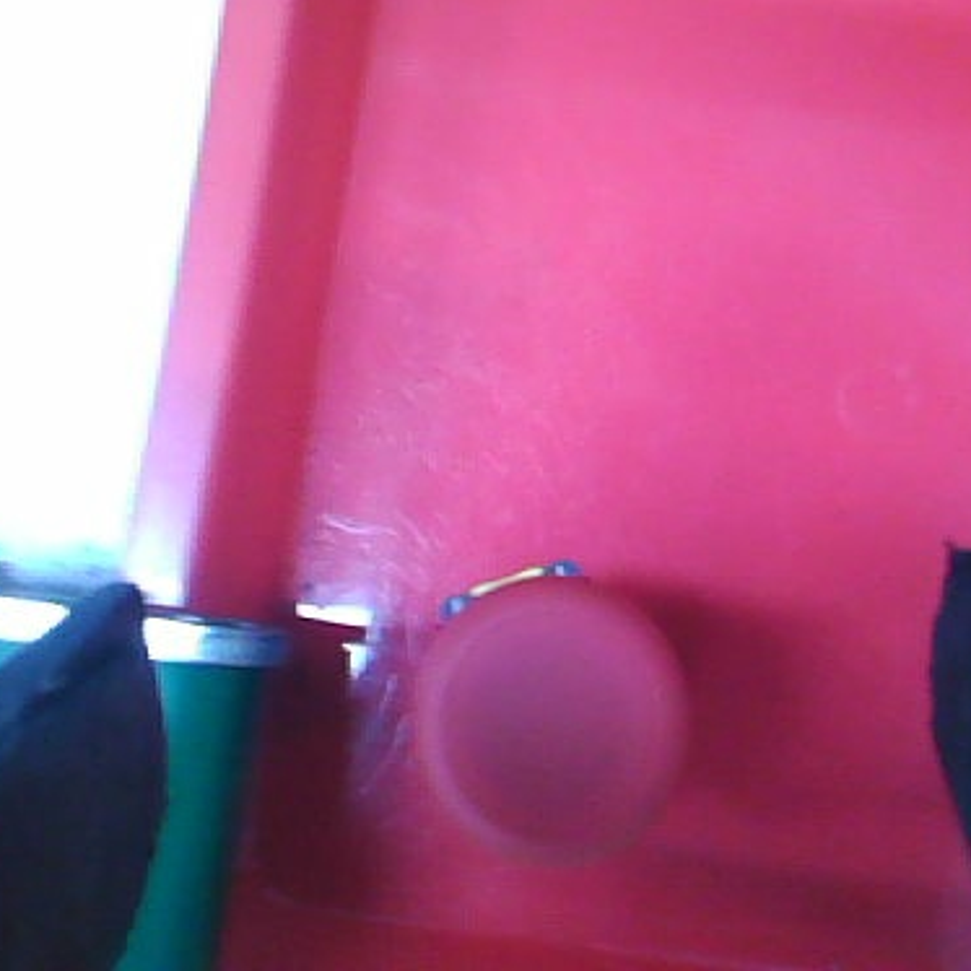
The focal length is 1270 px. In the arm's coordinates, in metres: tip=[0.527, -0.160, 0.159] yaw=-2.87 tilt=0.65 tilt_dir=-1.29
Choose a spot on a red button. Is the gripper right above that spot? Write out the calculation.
Red button: pixel (554, 723)
Where the gripper would land: (561, 680)
Offset right in the image ≈ -0.002 m
Offset up in the image ≈ -0.006 m
Image right, in the arm's axes = (cos(yaw), sin(yaw)) = (cos(-2.87), sin(-2.87)) = (-0.963, -0.268)
Image up, in the arm's axes = (-sin(yaw), cos(yaw)) = (0.268, -0.963)
Move = offset right * image right + offset up * image up = -0.002 * (-0.963, -0.268) + (-0.006) * (0.268, -0.963) = (0.000, 0.006) m
New position = tip + move = (0.527, -0.160) + (0.000, 0.006) = (0.527, -0.154) m
Length of the move = sqrt(0.000^2 + 0.006^2) = 0.006 m
Lined up (within 0.02 m)? 0.006 < 0.02, so yes
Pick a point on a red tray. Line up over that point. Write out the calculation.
Red tray: pixel (803, 242)
Where the gripper would land: (561, 680)
Offset right in the image ≈ 0.053 m
Offset up in the image ≈ 0.088 m
Image right, in the arm's axes = (cos(yaw), sin(yaw)) = (cos(-2.87), sin(-2.87)) = (-0.963, -0.268)
Image up, in the arm's axes = (-sin(yaw), cos(yaw)) = (0.268, -0.963)
Move = offset right * image right + offset up * image up = 0.053 * (-0.963, -0.268) + 0.088 * (0.268, -0.963) = (-0.027, -0.099) m
New position = tip + move = (0.527, -0.160) + (-0.027, -0.099) = (0.500, -0.259) m
Length of the move = sqrt((-0.027)^2 + (-0.099)^2) = 0.103 m
Lined up before the move (within 0.02 m)? 0.103 >= 0.02, so no
